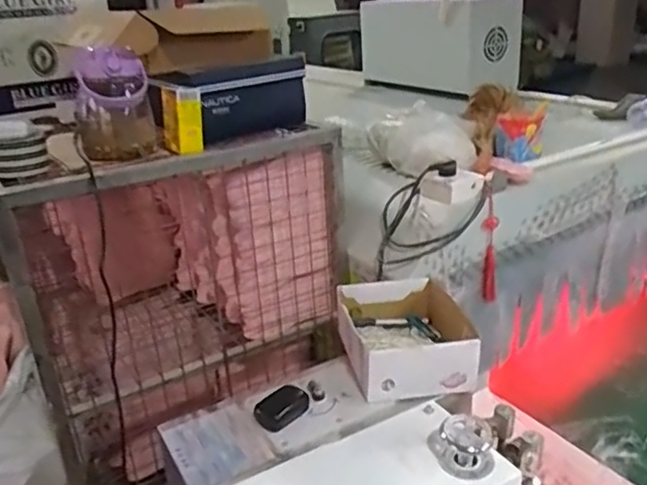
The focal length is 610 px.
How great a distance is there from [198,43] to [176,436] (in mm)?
666

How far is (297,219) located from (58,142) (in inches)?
17.93

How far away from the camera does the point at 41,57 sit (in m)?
1.275

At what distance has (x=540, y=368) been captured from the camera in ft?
5.928

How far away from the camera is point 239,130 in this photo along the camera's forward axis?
3.713 ft

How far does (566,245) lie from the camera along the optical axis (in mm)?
1342

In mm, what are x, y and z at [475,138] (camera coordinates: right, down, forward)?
(347, -239, 1385)

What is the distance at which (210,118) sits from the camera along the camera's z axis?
3.514 feet

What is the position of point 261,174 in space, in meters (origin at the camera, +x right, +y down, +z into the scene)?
(-0.112, -0.122, 1.091)

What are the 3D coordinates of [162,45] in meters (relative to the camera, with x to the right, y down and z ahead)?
(-0.269, -0.331, 1.016)

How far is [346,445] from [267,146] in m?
0.537

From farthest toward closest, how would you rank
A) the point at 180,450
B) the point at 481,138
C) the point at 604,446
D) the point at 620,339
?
the point at 620,339 → the point at 481,138 → the point at 604,446 → the point at 180,450

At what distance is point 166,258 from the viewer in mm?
1344

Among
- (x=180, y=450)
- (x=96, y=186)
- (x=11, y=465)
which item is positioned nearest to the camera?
(x=180, y=450)

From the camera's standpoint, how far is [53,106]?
1.360 metres

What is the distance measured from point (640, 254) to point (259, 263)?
1.012m

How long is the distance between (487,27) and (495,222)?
1.113 meters

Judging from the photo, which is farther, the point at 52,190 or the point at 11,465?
the point at 11,465

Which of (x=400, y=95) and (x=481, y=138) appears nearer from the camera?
(x=481, y=138)

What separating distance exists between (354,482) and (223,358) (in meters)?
0.462

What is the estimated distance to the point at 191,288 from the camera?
1.379 metres

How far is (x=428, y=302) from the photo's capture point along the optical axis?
1.103 m

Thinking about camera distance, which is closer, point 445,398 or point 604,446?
point 445,398
